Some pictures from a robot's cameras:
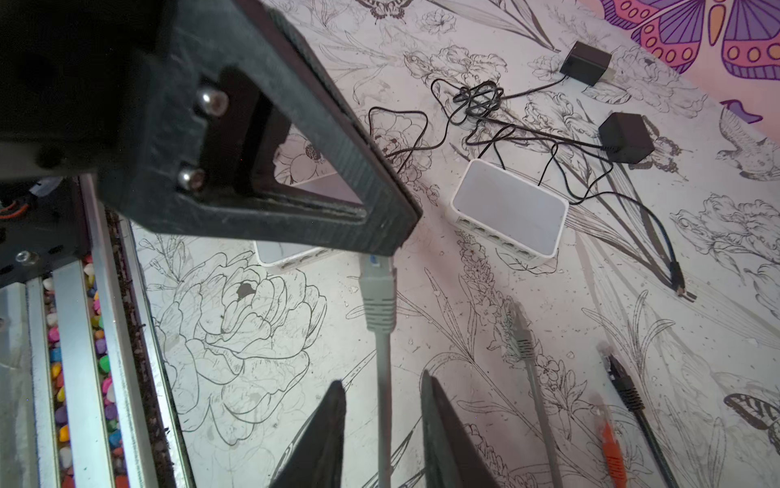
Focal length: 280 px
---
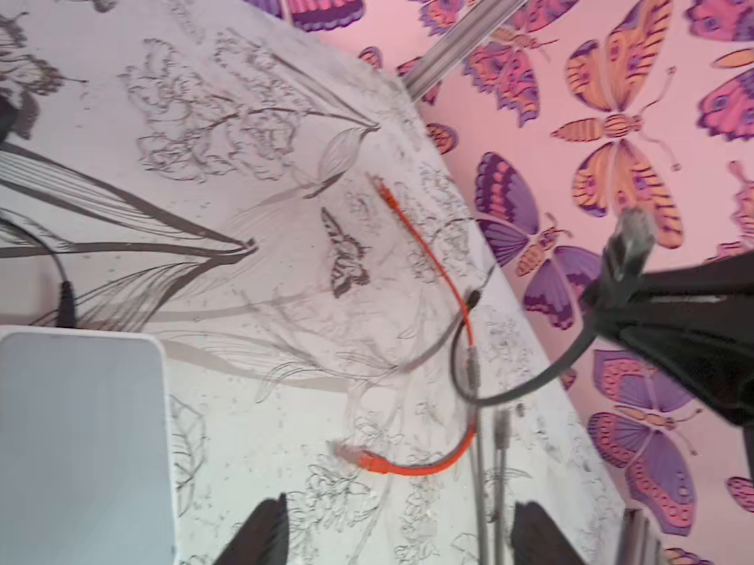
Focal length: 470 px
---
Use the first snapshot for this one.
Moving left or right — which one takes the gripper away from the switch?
left

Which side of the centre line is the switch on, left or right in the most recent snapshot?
left

